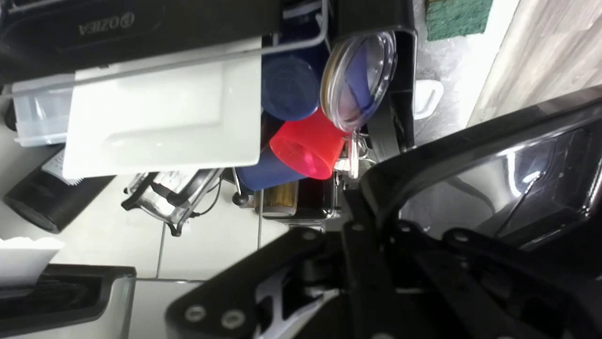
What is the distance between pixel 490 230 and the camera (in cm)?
19.2

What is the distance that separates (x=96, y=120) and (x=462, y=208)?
0.974 feet

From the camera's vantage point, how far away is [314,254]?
116 millimetres

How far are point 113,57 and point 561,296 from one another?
0.334 metres

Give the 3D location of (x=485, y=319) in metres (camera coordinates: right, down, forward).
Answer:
(0.040, 0.032, 0.075)

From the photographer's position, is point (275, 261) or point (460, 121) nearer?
point (275, 261)

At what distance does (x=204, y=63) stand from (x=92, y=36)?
0.125 meters

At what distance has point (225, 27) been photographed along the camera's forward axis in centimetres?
26.5

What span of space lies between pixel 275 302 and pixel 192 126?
0.209 m

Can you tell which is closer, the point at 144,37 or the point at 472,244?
the point at 472,244

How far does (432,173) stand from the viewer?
141 millimetres

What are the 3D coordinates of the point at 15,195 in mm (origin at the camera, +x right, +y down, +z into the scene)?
(-334, 28, 405)

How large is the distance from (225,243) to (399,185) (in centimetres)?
87.2

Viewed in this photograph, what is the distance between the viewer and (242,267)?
10.3 cm

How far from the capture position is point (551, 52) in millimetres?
1987

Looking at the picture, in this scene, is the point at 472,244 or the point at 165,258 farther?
the point at 165,258

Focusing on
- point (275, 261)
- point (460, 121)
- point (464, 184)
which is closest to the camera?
point (275, 261)

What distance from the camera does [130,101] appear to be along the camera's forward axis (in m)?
0.298

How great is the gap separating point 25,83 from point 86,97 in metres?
0.081

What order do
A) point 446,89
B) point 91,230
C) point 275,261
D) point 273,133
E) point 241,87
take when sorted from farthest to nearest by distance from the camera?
point 446,89
point 91,230
point 273,133
point 241,87
point 275,261

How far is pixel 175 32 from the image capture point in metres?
0.280

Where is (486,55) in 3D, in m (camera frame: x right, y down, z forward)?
(0.289, -0.181, 0.540)

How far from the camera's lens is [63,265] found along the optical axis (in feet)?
1.257
